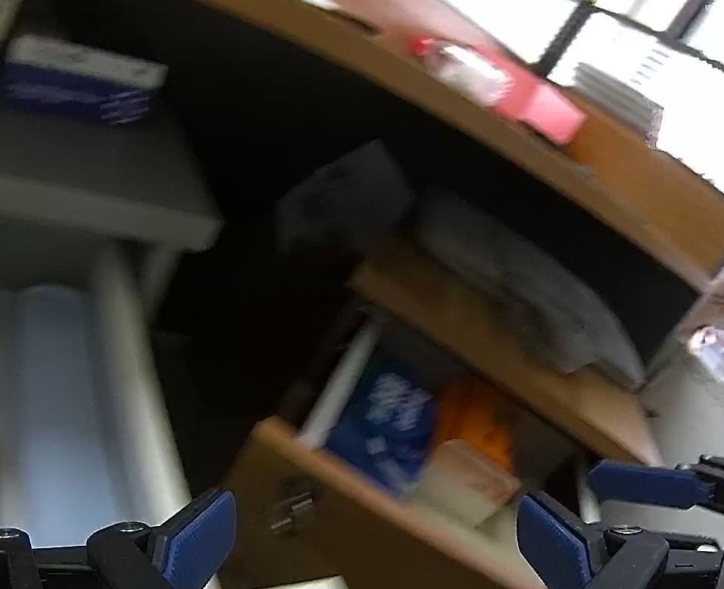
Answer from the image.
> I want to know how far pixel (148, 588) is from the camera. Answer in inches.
Its depth is about 2.9 in.
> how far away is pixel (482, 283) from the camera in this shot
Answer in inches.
It's roughly 26.8 in from the lens.
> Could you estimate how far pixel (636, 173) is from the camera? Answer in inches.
Roughly 36.7 in.
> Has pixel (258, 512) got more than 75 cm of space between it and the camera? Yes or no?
no
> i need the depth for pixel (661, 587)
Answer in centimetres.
Depth: 8.1 cm.
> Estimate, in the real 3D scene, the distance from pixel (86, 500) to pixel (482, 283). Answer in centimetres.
Around 51.2 cm.
